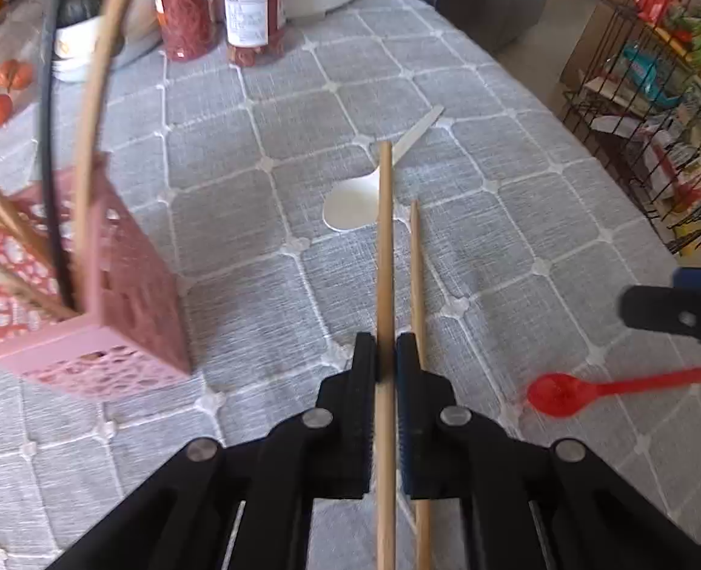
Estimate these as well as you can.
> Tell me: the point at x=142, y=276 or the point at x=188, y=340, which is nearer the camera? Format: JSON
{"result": "point at x=142, y=276"}
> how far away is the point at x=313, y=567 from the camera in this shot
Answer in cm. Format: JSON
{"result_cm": 14.6}
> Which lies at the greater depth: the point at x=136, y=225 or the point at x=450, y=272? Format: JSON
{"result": "point at x=450, y=272"}
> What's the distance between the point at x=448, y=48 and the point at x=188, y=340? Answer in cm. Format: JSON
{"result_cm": 35.7}
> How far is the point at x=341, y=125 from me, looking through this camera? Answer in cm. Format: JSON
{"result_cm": 26.5}
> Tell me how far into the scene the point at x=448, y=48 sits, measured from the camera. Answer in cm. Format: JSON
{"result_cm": 32.0}
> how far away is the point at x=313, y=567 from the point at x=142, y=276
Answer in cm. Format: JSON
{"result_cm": 16.1}
